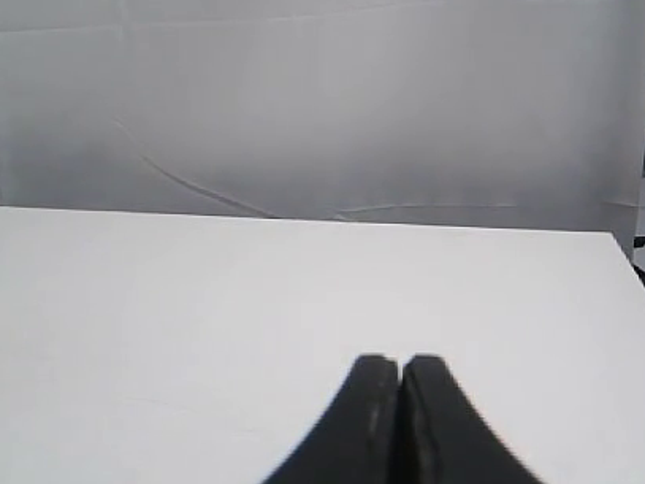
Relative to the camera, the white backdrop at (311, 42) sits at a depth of 30.1 inches.
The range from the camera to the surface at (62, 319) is 22.4 inches.
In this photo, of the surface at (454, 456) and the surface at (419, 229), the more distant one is the surface at (419, 229).
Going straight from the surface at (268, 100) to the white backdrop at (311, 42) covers 2.9 inches.
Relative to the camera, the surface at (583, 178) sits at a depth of 31.0 inches.
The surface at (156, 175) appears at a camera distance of 32.9 inches.
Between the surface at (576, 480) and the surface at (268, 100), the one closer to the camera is the surface at (576, 480).
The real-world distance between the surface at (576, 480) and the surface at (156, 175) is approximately 21.9 inches.
